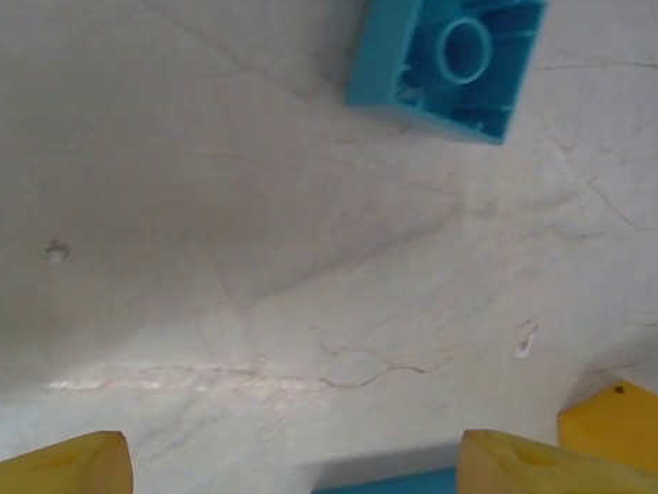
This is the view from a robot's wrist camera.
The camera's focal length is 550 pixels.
A bar sliding in from the left side of the image would reach which one last, the yellow brick at (626, 425) or the small blue brick at (452, 28)?
Answer: the yellow brick
If the small blue brick at (452, 28) is dragged toward the yellow brick at (626, 425), which side of the small blue brick at (452, 28) trails, left or right?
Answer: left
In top-left-origin pixel coordinates, is the y of the small blue brick at (452, 28) minus the y of the yellow brick at (626, 425) positive or negative?
Answer: negative
If the photo is trimmed a little at a time from the top, which of the yellow brick at (626, 425) or the small blue brick at (452, 28) gets cut off first?
Answer: the small blue brick
